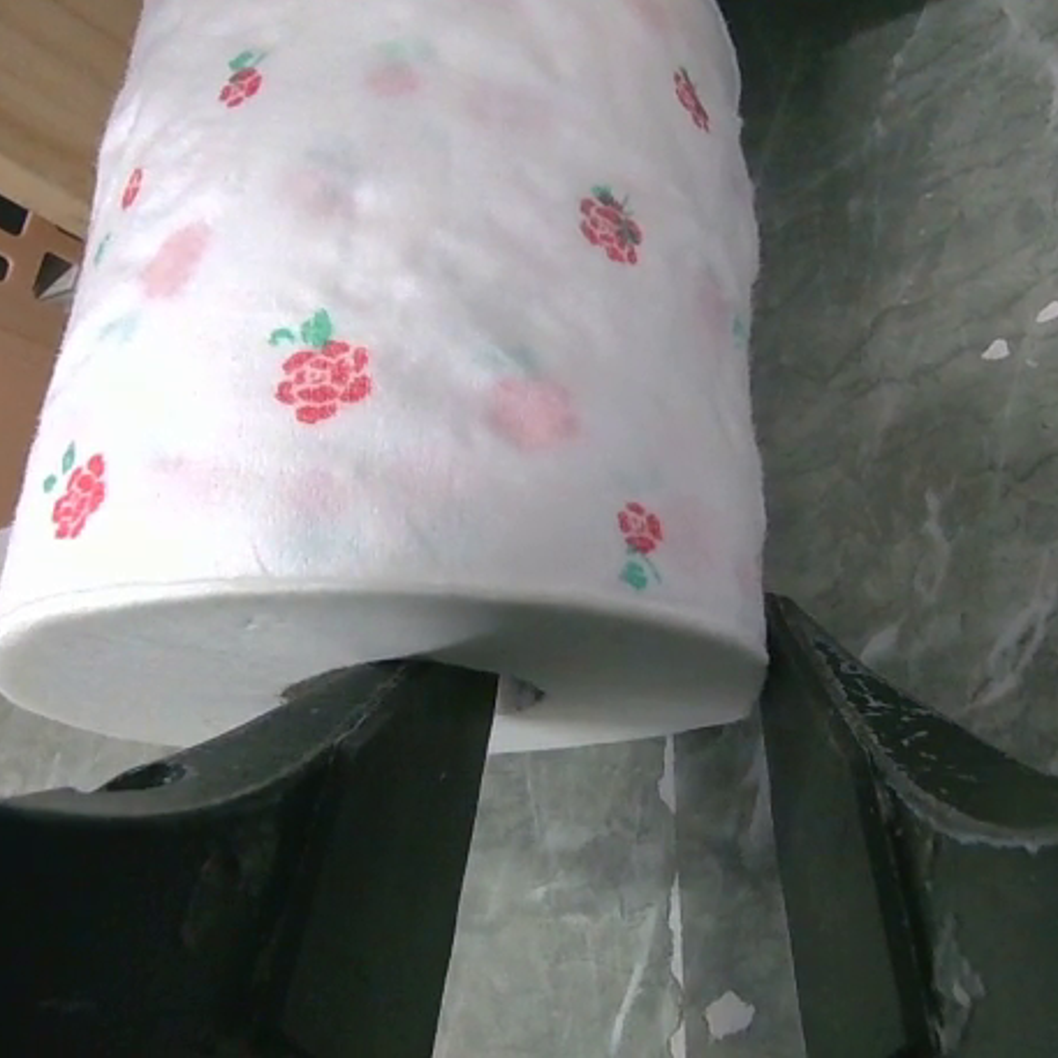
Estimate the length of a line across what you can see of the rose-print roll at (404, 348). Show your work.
Physical size ≈ 8.8 cm
Edge pixels: (63, 348), (744, 348)
Apparent size = 744 - 63 = 681 px
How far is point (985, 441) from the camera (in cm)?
15.6
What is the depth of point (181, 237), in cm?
10.2
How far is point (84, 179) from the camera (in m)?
0.201
